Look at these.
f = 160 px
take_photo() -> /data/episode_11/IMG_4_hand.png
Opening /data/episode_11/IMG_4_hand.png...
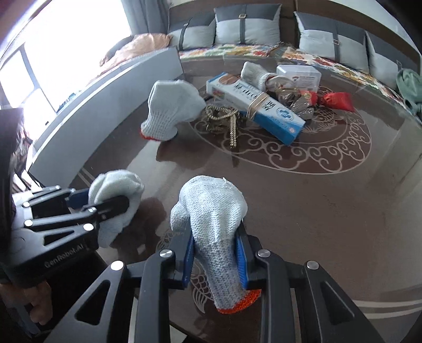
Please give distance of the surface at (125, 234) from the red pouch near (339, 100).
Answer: 15.1 inches
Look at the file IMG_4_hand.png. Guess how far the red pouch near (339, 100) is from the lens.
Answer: 7.7 inches
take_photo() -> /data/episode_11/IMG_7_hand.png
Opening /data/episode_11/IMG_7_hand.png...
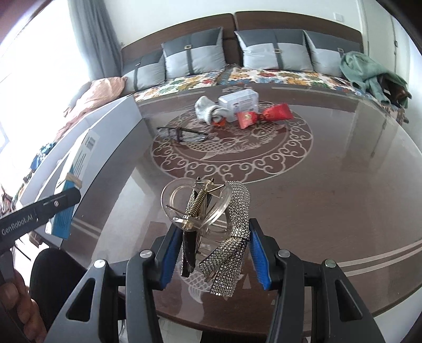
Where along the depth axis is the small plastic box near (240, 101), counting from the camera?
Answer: 12.8 inches
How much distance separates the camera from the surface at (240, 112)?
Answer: 13.0 inches
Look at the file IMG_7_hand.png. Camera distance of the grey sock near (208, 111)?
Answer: 12.7 inches
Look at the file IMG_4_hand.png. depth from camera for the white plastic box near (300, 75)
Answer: 8.6 inches
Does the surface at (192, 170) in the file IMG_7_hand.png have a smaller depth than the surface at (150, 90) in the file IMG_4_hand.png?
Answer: yes
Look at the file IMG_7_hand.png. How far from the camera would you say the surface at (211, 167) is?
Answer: 10.6 inches
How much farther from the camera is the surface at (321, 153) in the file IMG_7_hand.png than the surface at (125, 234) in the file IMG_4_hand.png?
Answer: 3.2 inches
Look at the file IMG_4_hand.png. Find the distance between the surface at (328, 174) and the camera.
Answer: 6.2 inches
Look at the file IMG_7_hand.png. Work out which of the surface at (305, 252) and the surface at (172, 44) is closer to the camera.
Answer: the surface at (305, 252)
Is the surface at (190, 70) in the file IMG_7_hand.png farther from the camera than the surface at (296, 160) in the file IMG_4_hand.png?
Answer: yes
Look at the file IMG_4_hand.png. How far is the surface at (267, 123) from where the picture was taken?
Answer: 7.2 inches
